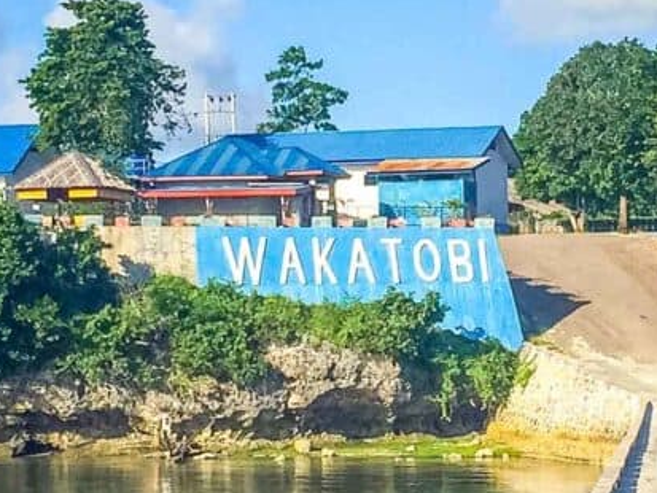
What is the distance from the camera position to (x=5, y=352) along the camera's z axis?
59.8 m

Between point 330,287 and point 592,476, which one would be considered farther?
point 330,287

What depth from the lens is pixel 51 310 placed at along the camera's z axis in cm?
6002

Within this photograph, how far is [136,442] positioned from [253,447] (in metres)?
3.94

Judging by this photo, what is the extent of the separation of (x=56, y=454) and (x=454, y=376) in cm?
1339

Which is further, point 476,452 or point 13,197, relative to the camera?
point 13,197

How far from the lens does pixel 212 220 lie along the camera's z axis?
6894 centimetres

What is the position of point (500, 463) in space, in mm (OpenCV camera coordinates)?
(5228, 6607, 55959)

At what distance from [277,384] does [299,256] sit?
18.4 ft

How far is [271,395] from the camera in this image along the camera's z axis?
60.9m

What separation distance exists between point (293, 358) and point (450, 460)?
7.07m

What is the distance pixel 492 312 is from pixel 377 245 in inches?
184

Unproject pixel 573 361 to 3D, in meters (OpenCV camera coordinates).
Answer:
(7.78, 3.66, 58.47)

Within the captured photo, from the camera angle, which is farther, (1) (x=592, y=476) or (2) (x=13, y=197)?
(2) (x=13, y=197)

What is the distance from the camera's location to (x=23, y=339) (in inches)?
2367

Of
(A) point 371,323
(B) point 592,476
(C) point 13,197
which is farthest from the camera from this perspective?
(C) point 13,197

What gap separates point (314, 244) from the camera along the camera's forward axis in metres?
64.9

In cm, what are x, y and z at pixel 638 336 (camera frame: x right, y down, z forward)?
(1077, 312, 6397)

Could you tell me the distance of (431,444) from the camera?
60220 millimetres

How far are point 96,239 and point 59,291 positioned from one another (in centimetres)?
310

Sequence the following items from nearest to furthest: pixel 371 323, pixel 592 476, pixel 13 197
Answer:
pixel 592 476 < pixel 371 323 < pixel 13 197

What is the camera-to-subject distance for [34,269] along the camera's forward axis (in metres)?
60.9

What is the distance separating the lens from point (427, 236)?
213 feet
